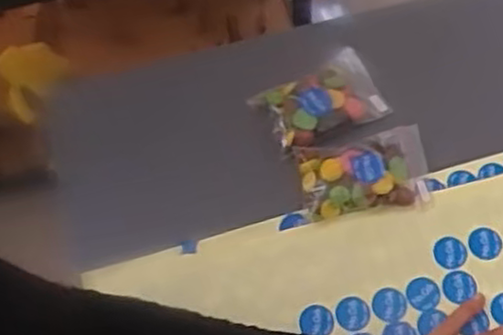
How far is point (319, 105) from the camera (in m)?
0.65
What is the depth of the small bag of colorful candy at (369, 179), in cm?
63.7
